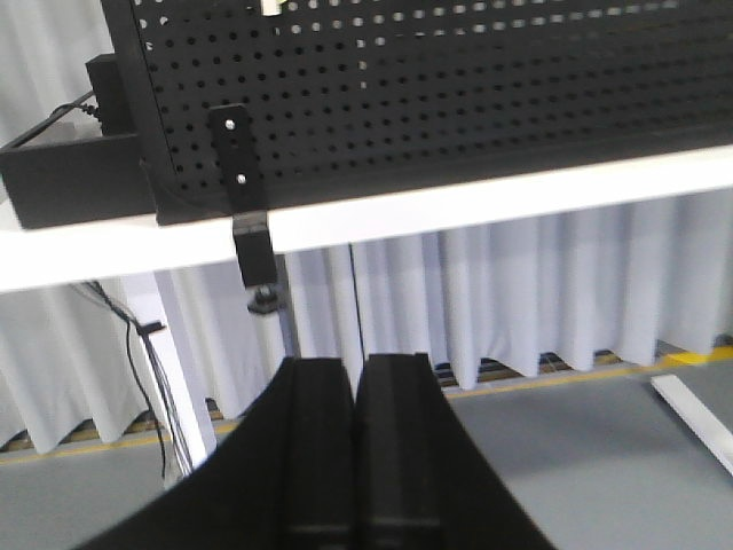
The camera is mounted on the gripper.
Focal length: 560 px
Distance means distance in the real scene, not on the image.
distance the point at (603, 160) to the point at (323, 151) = 26 cm
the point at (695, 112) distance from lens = 51 cm
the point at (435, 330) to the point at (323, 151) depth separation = 96 cm
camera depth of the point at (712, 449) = 125 cm
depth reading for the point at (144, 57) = 44 cm
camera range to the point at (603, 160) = 52 cm
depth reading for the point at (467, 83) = 47 cm
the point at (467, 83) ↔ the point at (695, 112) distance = 21 cm
